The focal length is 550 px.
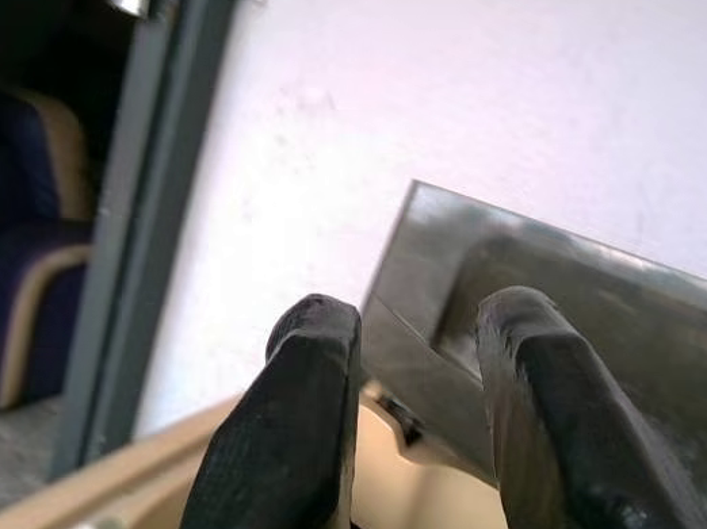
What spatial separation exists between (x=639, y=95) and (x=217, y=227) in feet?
1.566

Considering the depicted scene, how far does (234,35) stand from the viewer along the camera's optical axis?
637mm

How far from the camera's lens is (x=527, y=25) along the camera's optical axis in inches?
18.94

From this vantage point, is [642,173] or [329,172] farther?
[329,172]

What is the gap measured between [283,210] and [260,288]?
9.9 cm

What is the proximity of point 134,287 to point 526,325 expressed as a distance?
682 millimetres

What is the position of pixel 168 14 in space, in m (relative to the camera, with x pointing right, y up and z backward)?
(-0.196, 0.267, -0.604)

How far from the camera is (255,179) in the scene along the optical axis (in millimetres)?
647

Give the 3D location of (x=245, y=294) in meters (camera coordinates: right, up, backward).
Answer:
(-0.128, -0.036, -0.671)

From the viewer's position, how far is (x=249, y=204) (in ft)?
2.152

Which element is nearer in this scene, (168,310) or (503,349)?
(503,349)

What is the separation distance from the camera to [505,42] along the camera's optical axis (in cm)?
49.2

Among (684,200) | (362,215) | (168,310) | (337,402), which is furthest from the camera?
(168,310)

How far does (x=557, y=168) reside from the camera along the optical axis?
0.479 metres

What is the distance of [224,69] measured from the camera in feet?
2.129

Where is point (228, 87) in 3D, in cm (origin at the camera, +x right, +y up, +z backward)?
(-14.4, 20.4, -64.9)

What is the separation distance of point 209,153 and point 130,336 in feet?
0.831

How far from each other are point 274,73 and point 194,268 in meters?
0.260

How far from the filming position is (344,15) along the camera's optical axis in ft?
1.868

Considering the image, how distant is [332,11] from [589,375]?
581 millimetres

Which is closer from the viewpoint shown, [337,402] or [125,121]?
[337,402]

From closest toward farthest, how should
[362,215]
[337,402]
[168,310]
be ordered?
1. [337,402]
2. [362,215]
3. [168,310]

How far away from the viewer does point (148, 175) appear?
2.157ft
